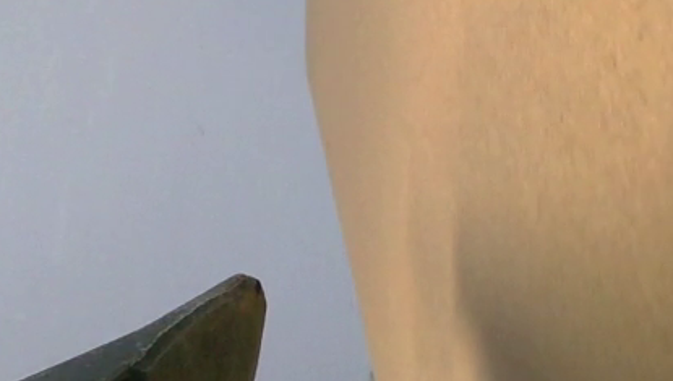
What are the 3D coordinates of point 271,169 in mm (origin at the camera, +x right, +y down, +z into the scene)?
(-54, -18, 633)

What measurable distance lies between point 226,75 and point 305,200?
5.33 inches

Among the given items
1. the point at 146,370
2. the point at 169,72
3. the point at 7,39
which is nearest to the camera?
the point at 146,370

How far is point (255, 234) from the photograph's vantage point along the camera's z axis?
0.646 meters

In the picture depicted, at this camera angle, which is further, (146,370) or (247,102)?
(247,102)

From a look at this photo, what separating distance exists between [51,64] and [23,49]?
0.019 m

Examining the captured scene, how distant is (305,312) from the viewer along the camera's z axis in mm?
694

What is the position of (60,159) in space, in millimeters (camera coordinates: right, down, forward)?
(-205, -23, 565)

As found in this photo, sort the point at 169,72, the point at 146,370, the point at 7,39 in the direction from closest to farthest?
1. the point at 146,370
2. the point at 7,39
3. the point at 169,72

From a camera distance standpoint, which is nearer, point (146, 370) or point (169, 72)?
point (146, 370)

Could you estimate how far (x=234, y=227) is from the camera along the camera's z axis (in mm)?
635

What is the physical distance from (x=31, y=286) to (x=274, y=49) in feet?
0.883

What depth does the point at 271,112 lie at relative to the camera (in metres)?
0.614

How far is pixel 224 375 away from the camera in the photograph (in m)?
0.124

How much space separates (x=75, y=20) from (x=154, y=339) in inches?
18.87

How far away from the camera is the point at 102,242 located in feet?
1.958

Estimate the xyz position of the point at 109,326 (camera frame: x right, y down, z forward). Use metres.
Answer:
(-0.188, 0.116, 0.623)

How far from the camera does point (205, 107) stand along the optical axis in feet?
1.944

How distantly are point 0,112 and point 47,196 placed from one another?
0.232ft

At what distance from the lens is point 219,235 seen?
2.079 feet

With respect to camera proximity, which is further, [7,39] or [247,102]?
[247,102]

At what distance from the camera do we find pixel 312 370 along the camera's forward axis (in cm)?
72.0

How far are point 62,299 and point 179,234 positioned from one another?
10.3 centimetres
